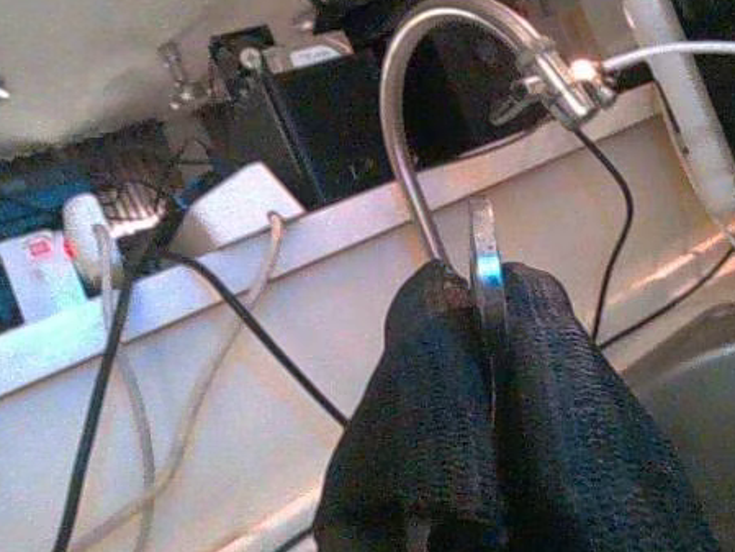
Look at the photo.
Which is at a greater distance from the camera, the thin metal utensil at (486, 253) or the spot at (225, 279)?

the spot at (225, 279)

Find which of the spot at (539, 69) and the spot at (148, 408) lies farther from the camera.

the spot at (148, 408)

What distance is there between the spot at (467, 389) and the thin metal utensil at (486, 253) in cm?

2.0 cm

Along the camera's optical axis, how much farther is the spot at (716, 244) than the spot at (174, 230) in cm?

22.1 cm

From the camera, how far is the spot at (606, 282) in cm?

63.9 cm

